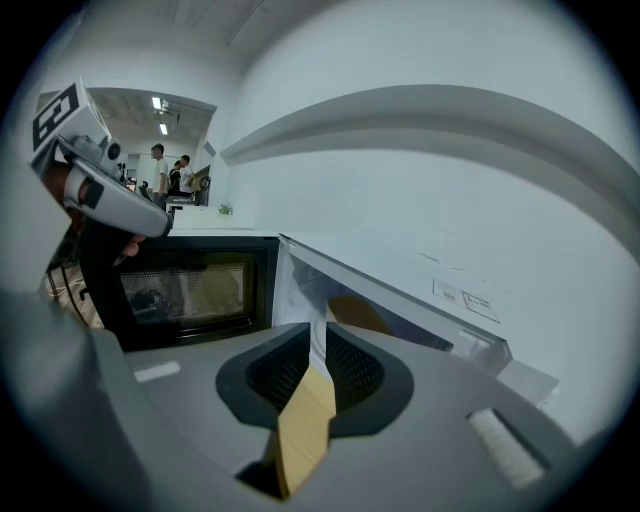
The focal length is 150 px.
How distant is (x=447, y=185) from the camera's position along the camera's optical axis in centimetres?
37.6

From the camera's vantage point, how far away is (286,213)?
90.6cm

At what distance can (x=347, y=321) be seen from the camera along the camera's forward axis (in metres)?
0.314

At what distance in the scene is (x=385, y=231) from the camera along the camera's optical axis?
1.726 ft

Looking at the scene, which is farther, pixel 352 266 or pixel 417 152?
pixel 417 152

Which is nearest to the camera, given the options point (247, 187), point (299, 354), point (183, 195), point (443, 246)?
point (299, 354)

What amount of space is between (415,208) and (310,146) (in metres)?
0.665

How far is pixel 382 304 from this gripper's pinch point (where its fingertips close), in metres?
0.101

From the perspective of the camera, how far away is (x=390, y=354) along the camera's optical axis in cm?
6.2

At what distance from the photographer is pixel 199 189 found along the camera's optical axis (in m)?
2.065

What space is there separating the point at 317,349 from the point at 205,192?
8.812 feet

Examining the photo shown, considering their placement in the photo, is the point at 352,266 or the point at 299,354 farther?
the point at 352,266

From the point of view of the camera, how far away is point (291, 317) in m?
0.349

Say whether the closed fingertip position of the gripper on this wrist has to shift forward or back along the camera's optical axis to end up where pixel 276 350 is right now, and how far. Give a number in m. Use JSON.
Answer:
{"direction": "back", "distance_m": 0.036}

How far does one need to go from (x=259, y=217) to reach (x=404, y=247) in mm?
1048

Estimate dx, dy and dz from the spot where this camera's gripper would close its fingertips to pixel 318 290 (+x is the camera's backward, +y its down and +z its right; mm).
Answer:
(-345, 63, 3)

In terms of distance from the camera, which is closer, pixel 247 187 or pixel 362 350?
pixel 362 350

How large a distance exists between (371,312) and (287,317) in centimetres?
20.8

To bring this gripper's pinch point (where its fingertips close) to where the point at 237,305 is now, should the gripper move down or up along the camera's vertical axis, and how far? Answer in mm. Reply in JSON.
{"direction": "down", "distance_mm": 56}

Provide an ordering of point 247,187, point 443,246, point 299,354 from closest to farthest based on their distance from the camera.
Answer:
point 299,354, point 443,246, point 247,187

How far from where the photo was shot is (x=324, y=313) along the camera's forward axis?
1.278ft

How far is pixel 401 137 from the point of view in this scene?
0.451 m

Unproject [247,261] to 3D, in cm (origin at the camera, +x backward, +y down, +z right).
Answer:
(-24.8, 1.6, -12.6)

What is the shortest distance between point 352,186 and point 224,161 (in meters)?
2.106

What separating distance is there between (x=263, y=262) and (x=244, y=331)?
171mm

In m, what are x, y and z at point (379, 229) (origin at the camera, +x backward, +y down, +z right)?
(-0.540, -0.086, 0.223)

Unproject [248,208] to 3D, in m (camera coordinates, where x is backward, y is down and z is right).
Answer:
(-1.290, -0.405, -0.658)
